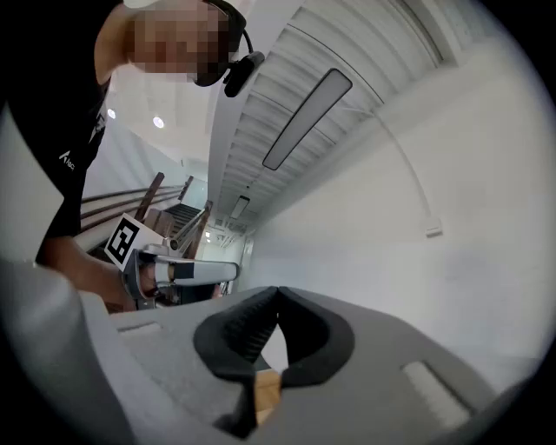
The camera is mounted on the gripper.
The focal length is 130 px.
(1) Depth reading at the spot at pixel (x=271, y=255)?
[1] 2.21 meters
[2] 1.07 meters
Solution: 1
(2) From the camera, how far is the spot at pixel (x=305, y=166)?
[1] 0.98 meters
[2] 2.00 meters
Solution: 2
(3) Quick one: the spot at pixel (x=298, y=228) or the spot at pixel (x=224, y=180), which is farther out from the camera?
[1] the spot at pixel (x=298, y=228)
[2] the spot at pixel (x=224, y=180)
Solution: 2
(4) How far from the spot at pixel (x=370, y=158) is the spot at pixel (x=298, y=228)?
[1] 0.56 meters
[2] 1.14 meters
Solution: 2
(5) Is the spot at pixel (x=272, y=279) farther from the camera than the spot at pixel (x=370, y=158)?
[1] Yes
[2] No
Solution: 1
(6) Depth of the spot at pixel (x=268, y=232) from the viewer?
[1] 2.72 meters
[2] 4.89 meters
[3] 15.81 meters
[4] 8.79 meters
Solution: 1
(7) Not the pixel distance, the real one: how far is the spot at pixel (x=305, y=166) from the spot at pixel (x=272, y=279)?
[1] 1.85 meters
[2] 1.15 meters
Solution: 1
